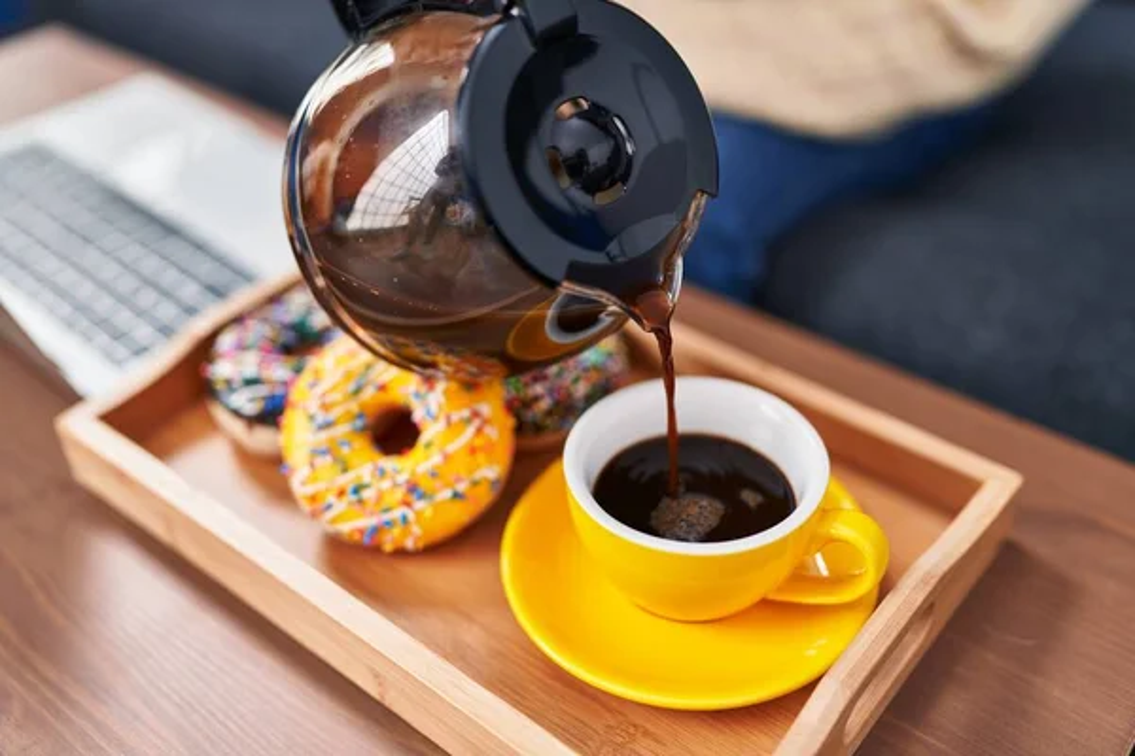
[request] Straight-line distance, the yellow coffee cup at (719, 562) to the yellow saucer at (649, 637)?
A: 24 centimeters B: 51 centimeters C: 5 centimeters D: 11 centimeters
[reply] C
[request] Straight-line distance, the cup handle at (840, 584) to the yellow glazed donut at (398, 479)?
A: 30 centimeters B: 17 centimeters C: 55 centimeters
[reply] B
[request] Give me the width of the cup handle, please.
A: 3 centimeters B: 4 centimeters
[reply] A
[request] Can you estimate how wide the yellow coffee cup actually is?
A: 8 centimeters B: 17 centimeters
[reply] A
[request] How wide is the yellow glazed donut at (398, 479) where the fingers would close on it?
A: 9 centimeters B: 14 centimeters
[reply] A
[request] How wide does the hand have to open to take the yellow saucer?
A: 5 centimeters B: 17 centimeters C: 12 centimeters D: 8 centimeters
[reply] C
